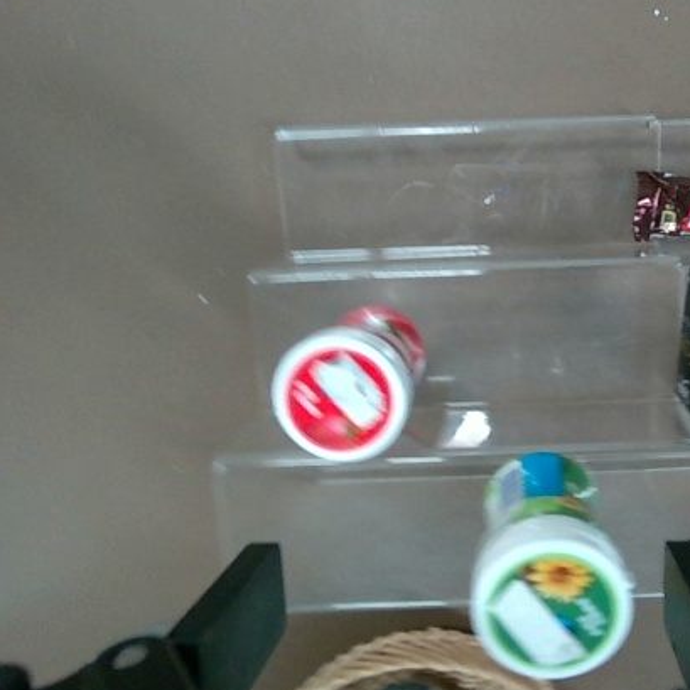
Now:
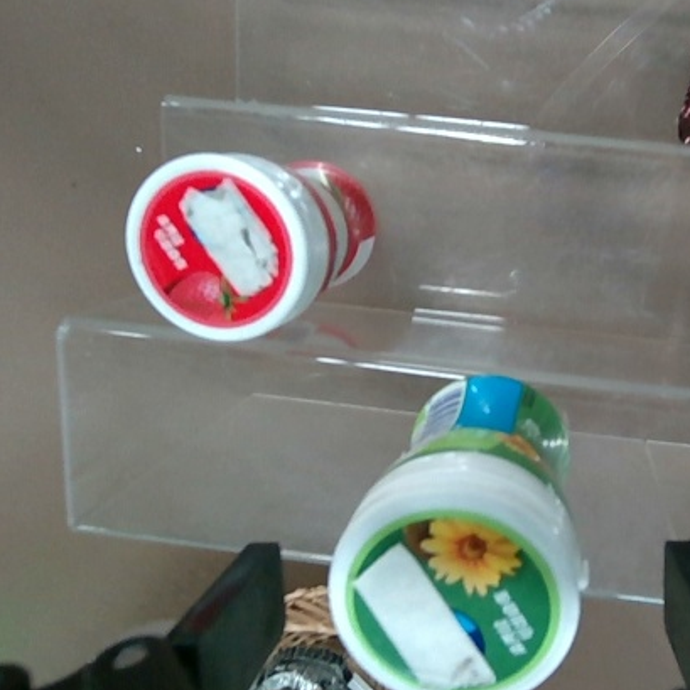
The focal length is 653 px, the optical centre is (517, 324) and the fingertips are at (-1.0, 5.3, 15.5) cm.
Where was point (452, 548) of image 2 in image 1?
[547, 576]
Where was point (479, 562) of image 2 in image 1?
[566, 582]
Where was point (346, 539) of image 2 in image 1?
[483, 581]
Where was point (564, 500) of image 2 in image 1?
[608, 534]
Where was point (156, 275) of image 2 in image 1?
[299, 424]
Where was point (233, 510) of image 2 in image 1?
[359, 578]
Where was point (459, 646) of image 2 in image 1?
[560, 637]
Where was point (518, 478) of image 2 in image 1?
[579, 526]
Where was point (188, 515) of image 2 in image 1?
[325, 587]
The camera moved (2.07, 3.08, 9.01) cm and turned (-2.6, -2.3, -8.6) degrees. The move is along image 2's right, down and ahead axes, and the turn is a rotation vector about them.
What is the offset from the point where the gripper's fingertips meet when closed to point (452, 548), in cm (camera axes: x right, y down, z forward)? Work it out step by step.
Match in image 1: (547, 576)
Lens distortion: small
Corrected for the turn = (547, 576) rotated by (2.6, 2.3, 8.6) degrees = (537, 547)
Shift in x = 537 - 452 = 85 px
Pixels from centre = 537 - 517 = 20 px
Depth = (focal length · move right - pixels from centre · move ahead) / shift = (653 · 2.07 - 20 · 9.01) / 85 = (1351.71 - 180.2) / 85 = 1171.51 / 85 = 13.8 cm
Right of the camera = (x - centre x) · depth / focal length = (452 - 517) · 13.8 / 653 = -1.4 cm
Down from the camera = (y - centre y) · depth / focal length = (548 - 324) · 13.8 / 653 = 4.7 cm
From the fingertips = (right, down, depth) - fingertips = (-1.4, 4.7, 13.8) - (-1.0, 5.3, 15.5) = (-0.4, -0.6, -1.7) cm
If I closed now, would that point be between the fingertips? yes
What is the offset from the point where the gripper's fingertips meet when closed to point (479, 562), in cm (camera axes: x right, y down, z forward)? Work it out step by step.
Match in image 1: (566, 582)
Lens distortion: small
Corrected for the turn = (566, 582) rotated by (2.6, 2.3, 8.6) degrees = (555, 555)
Shift in x = 555 - 479 = 76 px
Pixels from centre = 555 - 517 = 38 px
Depth = (focal length · move right - pixels from centre · move ahead) / shift = (653 · 2.07 - 38 · 9.01) / 76 = (1351.71 - 342.38) / 76 = 1009.33 / 76 = 13.3 cm
Right of the camera = (x - centre x) · depth / focal length = (479 - 517) · 13.3 / 653 = -0.8 cm
Down from the camera = (y - centre y) · depth / focal length = (562 - 324) · 13.3 / 653 = 4.8 cm
From the fingertips = (right, down, depth) - fingertips = (-0.8, 4.8, 13.3) - (-1.0, 5.3, 15.5) = (0.2, -0.5, -2.2) cm
If I closed now, would that point be between the fingertips? yes
